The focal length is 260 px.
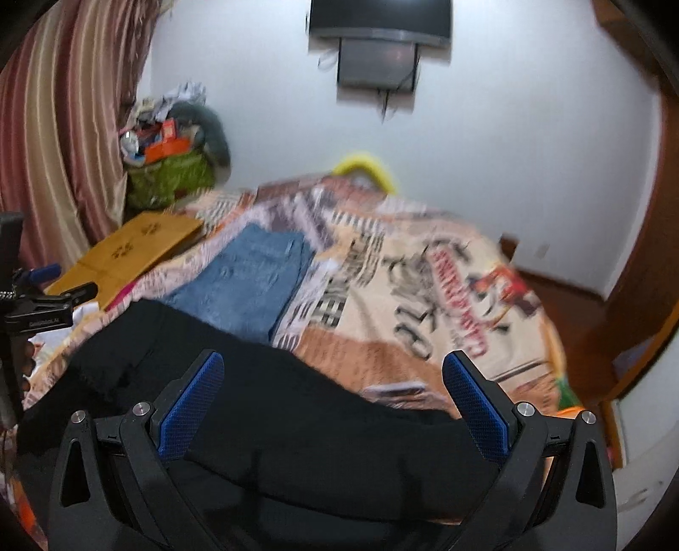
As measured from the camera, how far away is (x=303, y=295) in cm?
44.8

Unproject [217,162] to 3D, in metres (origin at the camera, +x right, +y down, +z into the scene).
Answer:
(-0.757, -0.791, 1.483)

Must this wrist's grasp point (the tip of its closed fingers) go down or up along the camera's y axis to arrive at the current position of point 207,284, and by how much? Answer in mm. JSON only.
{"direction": "up", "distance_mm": 32}

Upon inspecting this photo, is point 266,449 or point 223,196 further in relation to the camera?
point 223,196

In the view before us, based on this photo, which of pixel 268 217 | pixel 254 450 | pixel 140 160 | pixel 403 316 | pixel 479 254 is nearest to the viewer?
pixel 254 450

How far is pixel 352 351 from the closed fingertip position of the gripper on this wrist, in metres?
0.218

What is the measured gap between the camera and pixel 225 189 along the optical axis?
5.487 ft

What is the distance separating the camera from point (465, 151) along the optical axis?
117.2cm

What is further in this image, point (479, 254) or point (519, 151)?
point (519, 151)

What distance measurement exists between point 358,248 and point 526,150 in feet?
4.313

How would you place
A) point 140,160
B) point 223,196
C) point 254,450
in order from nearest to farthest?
point 254,450, point 223,196, point 140,160

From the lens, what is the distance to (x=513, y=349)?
0.331 m

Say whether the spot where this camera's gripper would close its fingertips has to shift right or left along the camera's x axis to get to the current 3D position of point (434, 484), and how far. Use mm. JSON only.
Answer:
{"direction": "right", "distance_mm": 84}

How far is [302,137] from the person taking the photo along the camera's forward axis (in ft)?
4.461

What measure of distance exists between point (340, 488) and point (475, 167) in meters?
1.544

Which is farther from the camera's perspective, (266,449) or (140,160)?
(140,160)

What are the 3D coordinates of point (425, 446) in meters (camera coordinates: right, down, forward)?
(0.084, 0.148, 0.192)

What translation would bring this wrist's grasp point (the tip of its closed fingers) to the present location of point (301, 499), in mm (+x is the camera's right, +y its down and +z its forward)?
(-25, 133, 22)

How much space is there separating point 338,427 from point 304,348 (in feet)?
0.437

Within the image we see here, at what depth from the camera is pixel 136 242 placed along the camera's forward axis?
2.120ft

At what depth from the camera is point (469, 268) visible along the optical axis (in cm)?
47.4

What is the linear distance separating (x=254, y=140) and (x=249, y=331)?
1.477 m

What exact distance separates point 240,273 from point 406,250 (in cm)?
35.5

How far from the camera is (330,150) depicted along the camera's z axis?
1377mm

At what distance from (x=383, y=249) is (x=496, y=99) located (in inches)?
48.63

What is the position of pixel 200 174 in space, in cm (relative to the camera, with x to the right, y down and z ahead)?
(-85.5, -70.4, 145.8)

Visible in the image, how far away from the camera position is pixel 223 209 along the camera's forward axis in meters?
0.933
